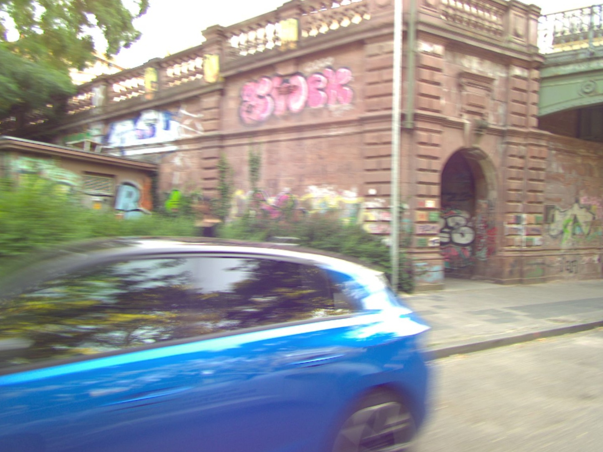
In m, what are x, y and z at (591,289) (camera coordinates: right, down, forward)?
(7.70, 1.64, 11.38)

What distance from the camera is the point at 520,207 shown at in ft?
40.8

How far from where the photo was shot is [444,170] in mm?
13398

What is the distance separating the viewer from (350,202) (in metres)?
10.9

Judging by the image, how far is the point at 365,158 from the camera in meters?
10.5

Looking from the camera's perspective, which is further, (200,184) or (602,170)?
(602,170)

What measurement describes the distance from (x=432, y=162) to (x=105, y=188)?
31.4ft

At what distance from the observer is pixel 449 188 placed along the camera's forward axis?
1333cm

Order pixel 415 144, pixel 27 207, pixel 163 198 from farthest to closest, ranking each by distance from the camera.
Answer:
pixel 163 198
pixel 415 144
pixel 27 207

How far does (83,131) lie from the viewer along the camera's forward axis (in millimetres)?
15272

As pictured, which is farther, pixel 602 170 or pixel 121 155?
pixel 602 170

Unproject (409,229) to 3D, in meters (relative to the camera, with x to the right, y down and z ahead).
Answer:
(2.67, 0.09, 10.37)

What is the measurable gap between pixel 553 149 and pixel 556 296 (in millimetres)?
5308

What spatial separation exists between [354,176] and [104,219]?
617cm

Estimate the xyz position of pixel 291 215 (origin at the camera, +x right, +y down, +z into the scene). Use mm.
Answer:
(-294, -277, 11600)

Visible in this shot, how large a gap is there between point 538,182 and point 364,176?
579 centimetres

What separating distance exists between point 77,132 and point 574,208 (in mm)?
17817

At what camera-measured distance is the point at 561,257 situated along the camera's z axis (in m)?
13.5

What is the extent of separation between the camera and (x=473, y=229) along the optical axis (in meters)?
12.8

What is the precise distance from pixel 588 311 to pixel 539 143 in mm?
5836

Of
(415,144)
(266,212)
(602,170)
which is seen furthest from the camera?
(602,170)

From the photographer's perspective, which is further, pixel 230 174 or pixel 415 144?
pixel 230 174

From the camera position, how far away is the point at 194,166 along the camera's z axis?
13026 millimetres
